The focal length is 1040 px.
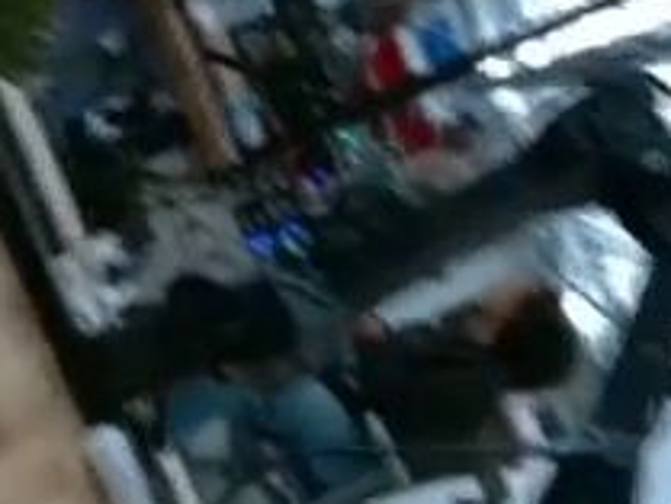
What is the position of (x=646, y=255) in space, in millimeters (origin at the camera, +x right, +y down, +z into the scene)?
(181, 4, 654)

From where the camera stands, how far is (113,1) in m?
2.215

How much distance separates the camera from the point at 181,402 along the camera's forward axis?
0.755m

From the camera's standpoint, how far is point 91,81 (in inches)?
96.44

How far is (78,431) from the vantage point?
67.6 centimetres

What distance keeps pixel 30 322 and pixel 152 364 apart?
86mm

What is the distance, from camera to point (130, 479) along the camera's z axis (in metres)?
0.675

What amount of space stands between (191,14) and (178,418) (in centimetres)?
165.1

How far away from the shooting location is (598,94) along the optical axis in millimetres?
688

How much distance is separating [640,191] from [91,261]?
1.229 ft

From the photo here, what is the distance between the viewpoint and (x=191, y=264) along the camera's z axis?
714mm

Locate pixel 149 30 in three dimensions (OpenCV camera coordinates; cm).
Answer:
(-38.8, -45.1, 217.4)

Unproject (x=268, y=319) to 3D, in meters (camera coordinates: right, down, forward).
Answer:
(-0.045, 0.044, 0.673)

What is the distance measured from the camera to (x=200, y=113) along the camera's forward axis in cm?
217.0

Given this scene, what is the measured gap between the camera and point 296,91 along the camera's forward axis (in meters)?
2.625
